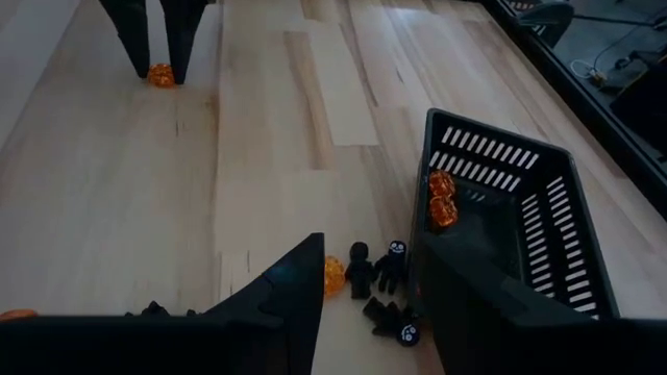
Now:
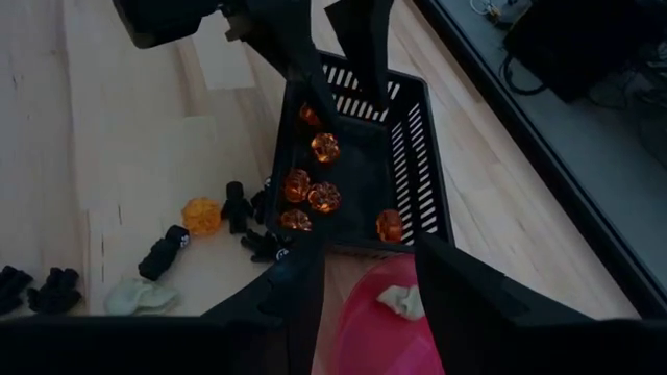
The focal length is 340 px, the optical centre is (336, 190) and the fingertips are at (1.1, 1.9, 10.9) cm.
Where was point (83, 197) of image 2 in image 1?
[220, 240]
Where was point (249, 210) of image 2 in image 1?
[373, 275]
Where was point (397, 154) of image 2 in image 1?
[532, 230]
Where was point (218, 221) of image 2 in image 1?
[342, 283]
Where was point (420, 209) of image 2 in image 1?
[570, 301]
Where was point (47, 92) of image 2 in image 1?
[199, 139]
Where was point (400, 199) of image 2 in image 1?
[538, 282]
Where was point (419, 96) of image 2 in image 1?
[564, 169]
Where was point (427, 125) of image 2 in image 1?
[577, 203]
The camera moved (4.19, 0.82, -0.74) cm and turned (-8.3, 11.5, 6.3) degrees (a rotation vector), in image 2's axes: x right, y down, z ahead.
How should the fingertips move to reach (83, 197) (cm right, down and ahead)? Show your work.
Match in image 1: (220, 240)
Lens distortion: small
Without the rotation = (220, 240) rotated by (8.3, -11.5, -6.3) degrees = (144, 210)
Disparity in x = 144 - 83 = 61 px
Pixels from centre = 144 - 336 = -192 px
Depth = (focal length * move right - pixels from centre * move ahead) / disparity = (340 * 4.19 - (-192) * (-0.74)) / 61 = (1424.6 - 142.08) / 61 = 1282.52 / 61 = 21.0 cm
Right of the camera ~ -15.8 cm
Down from the camera ~ 0.5 cm
From the fingertips = (right, down, depth) - fingertips = (-15.8, 0.5, 21.0) - (1.1, 1.9, 10.9) = (-16.9, -1.4, 10.1) cm
Between the fingers? no
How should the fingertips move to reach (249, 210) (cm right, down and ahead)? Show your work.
Match in image 1: (373, 275)
Lens distortion: small
Without the rotation = (373, 275) rotated by (8.3, -11.5, -6.3) degrees = (311, 223)
Disparity in x = 311 - 249 = 62 px
Pixels from centre = 311 - 336 = -25 px
Depth = (focal length * move right - pixels from centre * move ahead) / disparity = (340 * 4.19 - (-25) * (-0.74)) / 62 = (1424.6 - 18.5) / 62 = 1406.1 / 62 = 22.7 cm
Right of the camera = (x - centre x) * depth / focal length = (249 - 336) * 22.7 / 340 = -5.8 cm
Down from the camera = (y - centre y) * depth / focal length = (210 - 190) * 22.7 / 340 = 1.3 cm
From the fingertips = (right, down, depth) - fingertips = (-5.8, 1.3, 22.7) - (1.1, 1.9, 10.9) = (-6.9, -0.6, 11.8) cm
Between the fingers? no
